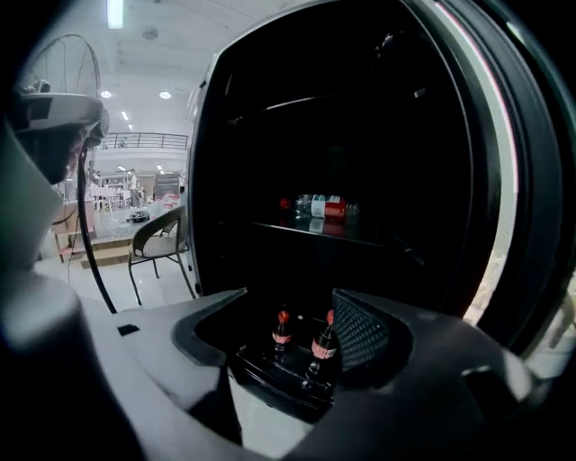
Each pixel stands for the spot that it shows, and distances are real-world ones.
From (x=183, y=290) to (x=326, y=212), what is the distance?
119.5 centimetres

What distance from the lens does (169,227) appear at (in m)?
0.933

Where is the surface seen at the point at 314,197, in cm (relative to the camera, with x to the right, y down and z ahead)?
(6.7, -7.8, 36.4)

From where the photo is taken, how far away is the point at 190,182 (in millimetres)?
190

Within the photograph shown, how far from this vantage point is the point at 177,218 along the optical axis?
0.658 m

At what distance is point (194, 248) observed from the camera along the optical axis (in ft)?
0.678

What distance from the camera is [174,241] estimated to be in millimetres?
809

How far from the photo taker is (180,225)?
701 mm

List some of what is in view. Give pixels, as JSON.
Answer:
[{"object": "higher shelf", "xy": [317, 230]}]

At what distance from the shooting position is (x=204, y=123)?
178 millimetres

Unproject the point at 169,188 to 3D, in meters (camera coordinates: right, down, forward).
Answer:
(-2.242, -0.694, 1.973)

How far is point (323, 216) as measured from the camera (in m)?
0.357
